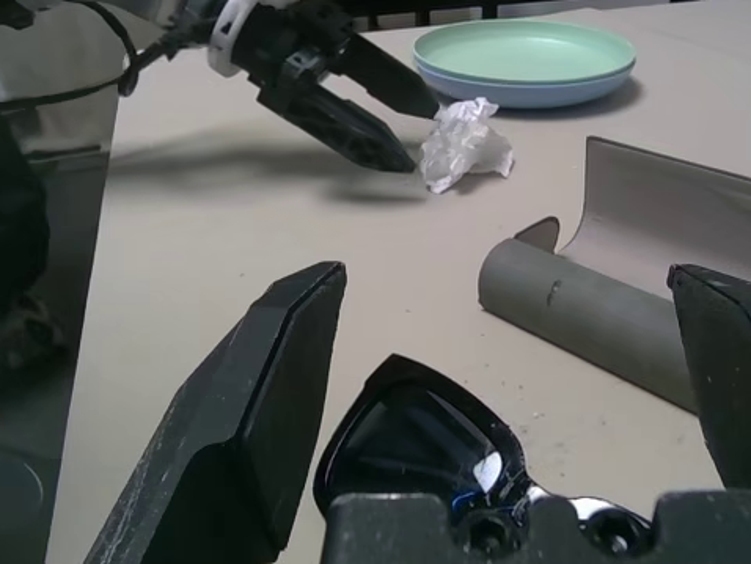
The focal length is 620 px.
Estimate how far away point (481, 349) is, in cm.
23.5
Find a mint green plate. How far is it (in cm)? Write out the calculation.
Pixel: (522, 51)
Edges: (415, 51), (633, 51)
Apparent size = 633 - 415 = 218 px
Actual size: about 18.7 cm
Distance = focal length * actual size / apparent size = 620 * 18.7 / 218 = 53.2 cm
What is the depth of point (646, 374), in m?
0.21
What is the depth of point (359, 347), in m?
0.23
